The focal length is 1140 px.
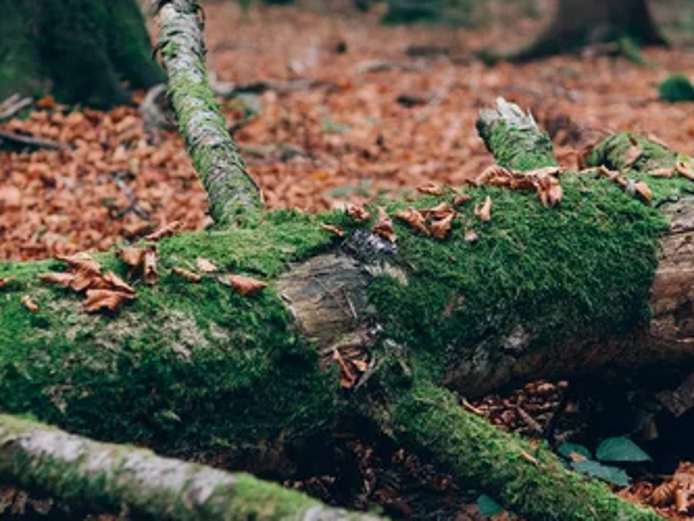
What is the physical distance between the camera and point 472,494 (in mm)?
3436

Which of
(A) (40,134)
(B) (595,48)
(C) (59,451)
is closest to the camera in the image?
(C) (59,451)

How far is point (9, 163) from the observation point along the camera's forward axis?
21.2ft

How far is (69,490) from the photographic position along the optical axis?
84.7 inches

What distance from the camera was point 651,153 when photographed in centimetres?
412

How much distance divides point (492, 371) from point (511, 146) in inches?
44.0

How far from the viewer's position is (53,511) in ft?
9.04

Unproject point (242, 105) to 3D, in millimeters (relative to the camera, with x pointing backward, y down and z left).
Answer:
(-7679, -1043, 698)

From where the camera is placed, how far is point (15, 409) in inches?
105

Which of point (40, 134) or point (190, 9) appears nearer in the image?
point (190, 9)

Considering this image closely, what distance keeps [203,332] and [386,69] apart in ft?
27.1

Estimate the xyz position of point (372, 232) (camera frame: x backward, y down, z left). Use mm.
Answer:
(-3211, -79, -71)

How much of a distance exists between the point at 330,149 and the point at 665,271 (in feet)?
12.8

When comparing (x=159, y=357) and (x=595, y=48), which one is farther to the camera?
(x=595, y=48)

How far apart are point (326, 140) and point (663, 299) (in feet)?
13.3

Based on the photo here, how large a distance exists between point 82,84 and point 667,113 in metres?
4.45

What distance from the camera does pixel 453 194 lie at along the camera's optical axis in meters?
3.52

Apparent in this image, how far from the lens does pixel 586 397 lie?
3.83m

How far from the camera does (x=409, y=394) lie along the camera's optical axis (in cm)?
301

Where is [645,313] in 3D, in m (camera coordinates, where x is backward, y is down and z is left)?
(-3.46, 0.16, -0.91)

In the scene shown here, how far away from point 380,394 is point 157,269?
0.67m

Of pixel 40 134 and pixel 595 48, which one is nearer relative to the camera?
pixel 40 134

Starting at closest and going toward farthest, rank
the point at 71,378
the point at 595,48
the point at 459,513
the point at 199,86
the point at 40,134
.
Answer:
the point at 71,378 < the point at 459,513 < the point at 199,86 < the point at 40,134 < the point at 595,48
